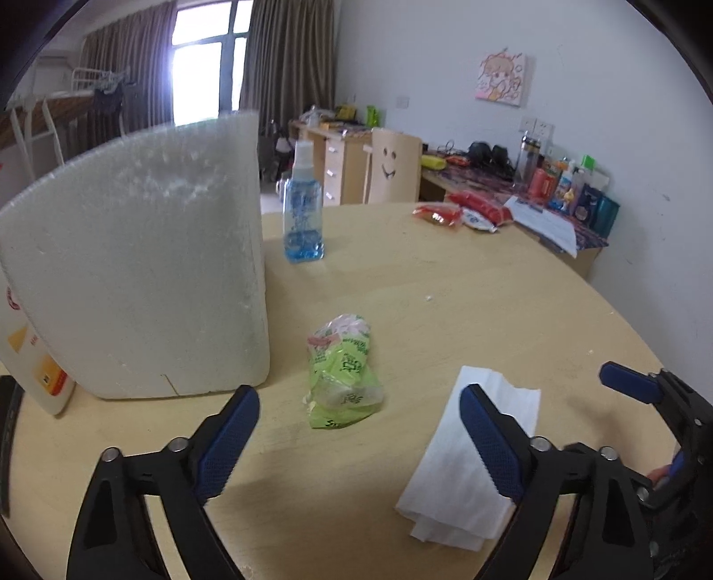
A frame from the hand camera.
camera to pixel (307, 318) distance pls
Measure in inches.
9.1 in

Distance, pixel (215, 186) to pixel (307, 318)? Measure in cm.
15.5 cm

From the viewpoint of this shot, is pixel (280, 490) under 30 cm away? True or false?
true

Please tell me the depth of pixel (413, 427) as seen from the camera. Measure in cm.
16.5 cm

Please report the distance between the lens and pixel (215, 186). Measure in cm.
8.5 cm

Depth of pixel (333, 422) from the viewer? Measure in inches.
6.1 in

